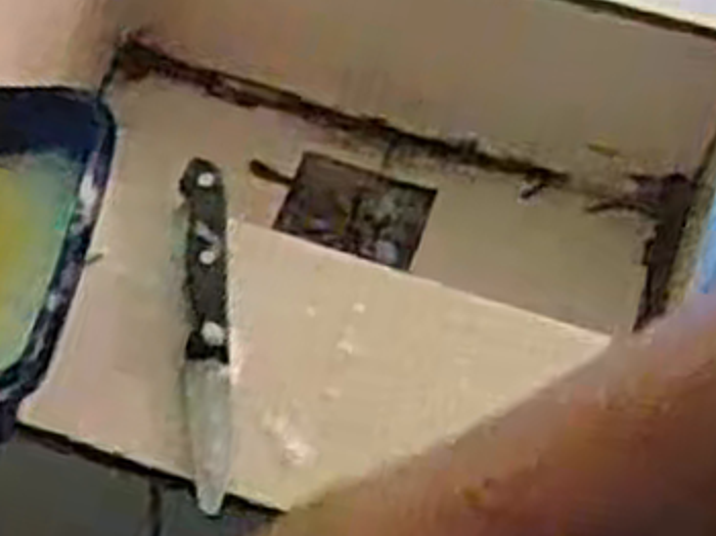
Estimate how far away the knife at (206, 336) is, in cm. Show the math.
Opposite edges: (203, 158), (208, 515)
Real span across the line of sight ≈ 15.5 cm
Span in the image = √((208 − 203)² + (515 − 158)²) = 357 px
Focal length ≈ 1600 px
Distance from the camera = focal length × real span ÷ span in the image = 1600 × 15.5 ÷ 357 = 69.5 cm
